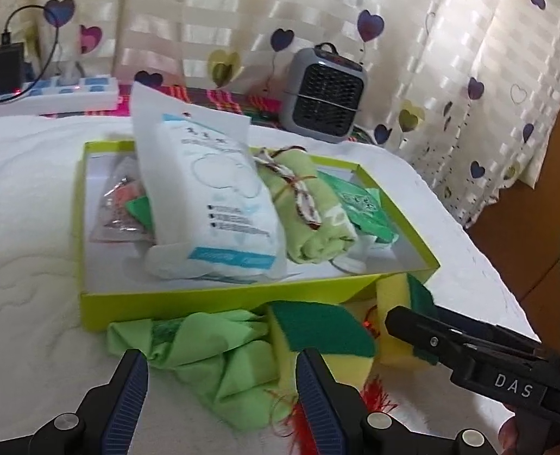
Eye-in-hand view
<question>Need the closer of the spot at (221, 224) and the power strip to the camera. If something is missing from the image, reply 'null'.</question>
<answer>The spot at (221, 224).</answer>
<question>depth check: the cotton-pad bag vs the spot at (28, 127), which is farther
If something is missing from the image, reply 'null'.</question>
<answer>The spot at (28, 127).</answer>
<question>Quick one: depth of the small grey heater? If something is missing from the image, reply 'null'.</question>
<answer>0.449 m.</answer>
